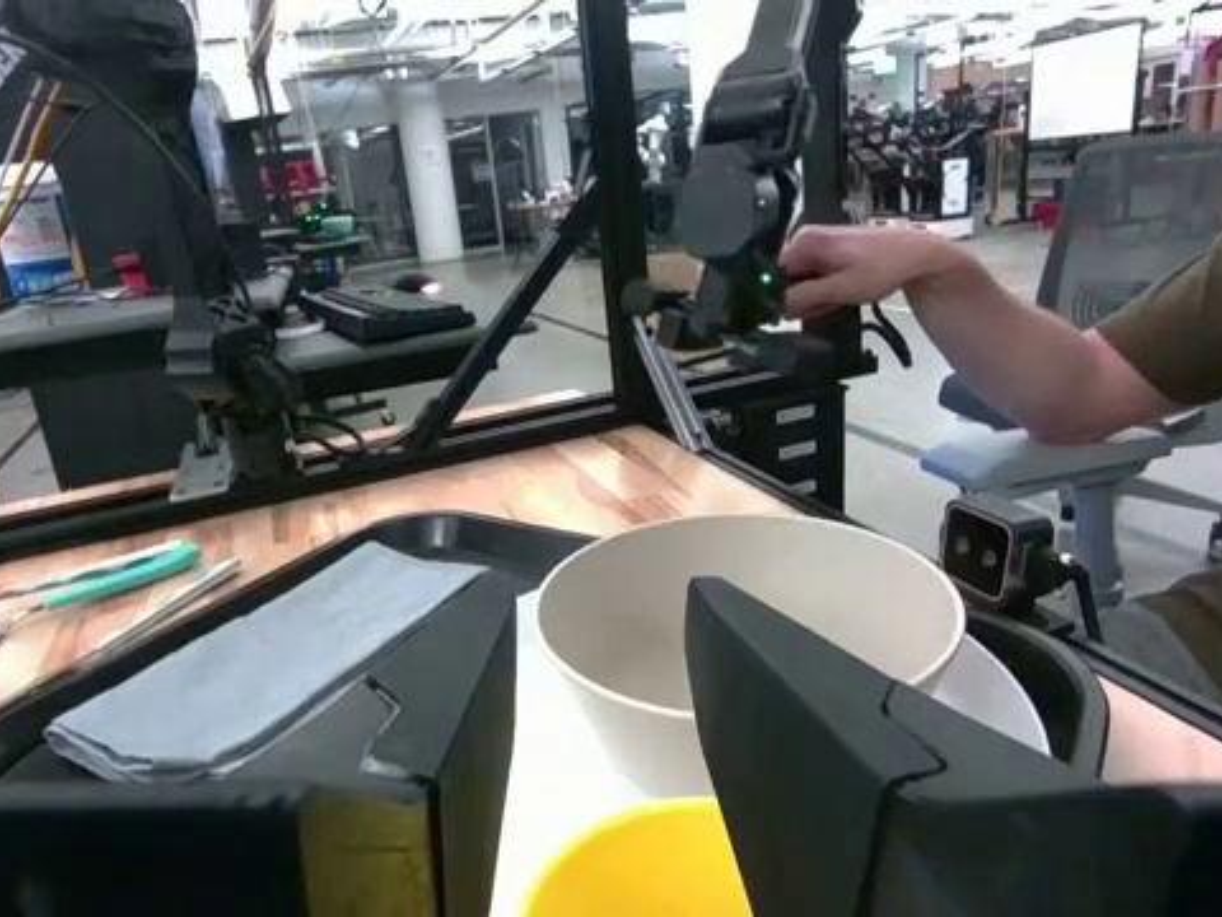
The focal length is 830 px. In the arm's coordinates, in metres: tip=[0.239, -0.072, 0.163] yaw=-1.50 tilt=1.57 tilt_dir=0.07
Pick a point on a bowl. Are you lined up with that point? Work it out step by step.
Bowl: at (838, 576)
Spot straight below the gripper: below the picture
Gap right in the picture ≈ 0.121 m
Gap up in the picture ≈ 0.249 m
Picture right, in the arm's axes = (cos(yaw), sin(yaw)) = (cos(-1.50), sin(-1.50)) = (0.071, -0.997)
Picture up, in the arm's axes = (-sin(yaw), cos(yaw)) = (0.997, 0.071)
Move = gap right · picture right + gap up · picture up = 0.121 · (0.071, -0.997) + 0.249 · (0.997, 0.071) = (0.257, -0.103) m
Target = tip + move = (0.239, -0.072) + (0.257, -0.103) = (0.496, -0.175) m
Distance to move = √(0.257² + (-0.103)²) = 0.277 m
Lined up (within 0.02 m)? 0.277 ≥ 0.02, so no
